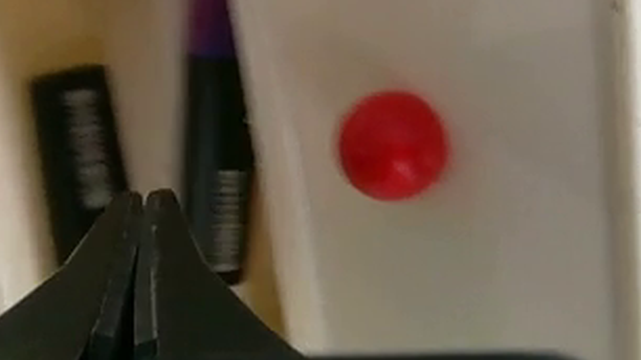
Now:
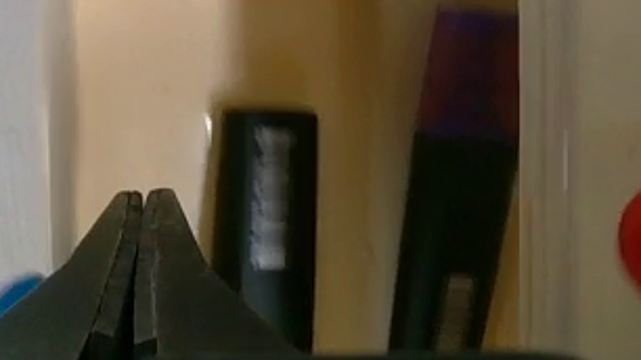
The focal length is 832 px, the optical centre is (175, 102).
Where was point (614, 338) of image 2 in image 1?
[339, 218]
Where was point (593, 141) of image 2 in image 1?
[301, 76]
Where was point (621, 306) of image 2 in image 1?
[340, 195]
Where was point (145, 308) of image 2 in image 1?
on the gripper
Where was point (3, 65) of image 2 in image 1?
out of view
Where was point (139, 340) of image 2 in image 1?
on the gripper
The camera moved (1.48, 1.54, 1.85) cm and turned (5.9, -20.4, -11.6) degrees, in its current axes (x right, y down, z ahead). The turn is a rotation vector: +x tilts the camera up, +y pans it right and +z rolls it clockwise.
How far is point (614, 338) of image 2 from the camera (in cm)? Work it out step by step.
Same point in image 1: (339, 218)
Lens distortion: small
With the camera's turn undone = (339, 218) rotated by (-5.9, 20.4, 11.6) degrees = (649, 401)
Parallax in y = 401 - 338 = 63 px
Pixels from centre = 401 - 102 = 299 px
Depth = (focal length * move down - pixels from centre * move ahead) / parallax = (832 * 1.54 - 299 * 1.85) / 63 = (1281.28 - 553.15) / 63 = 728.13 / 63 = 11.6 cm
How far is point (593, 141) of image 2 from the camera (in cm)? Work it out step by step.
Same point in image 1: (301, 76)
Lens distortion: small
With the camera's turn undone = (301, 76) rotated by (-5.9, 20.4, 11.6) degrees = (629, 227)
Parallax in y = 227 - 141 = 86 px
Pixels from centre = 227 - 102 = 125 px
Depth = (focal length * move down - pixels from centre * move ahead) / parallax = (832 * 1.54 - 125 * 1.85) / 86 = (1281.28 - 231.25) / 86 = 1050.03 / 86 = 12.2 cm
